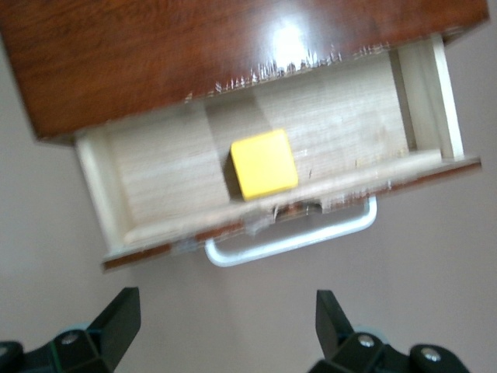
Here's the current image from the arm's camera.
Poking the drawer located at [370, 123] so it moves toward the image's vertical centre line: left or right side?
right

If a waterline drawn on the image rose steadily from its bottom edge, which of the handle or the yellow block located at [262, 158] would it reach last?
the yellow block

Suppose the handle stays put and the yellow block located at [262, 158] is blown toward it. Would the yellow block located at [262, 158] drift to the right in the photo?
yes

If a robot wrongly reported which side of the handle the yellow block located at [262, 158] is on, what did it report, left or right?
right

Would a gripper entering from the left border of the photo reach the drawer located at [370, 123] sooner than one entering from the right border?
no

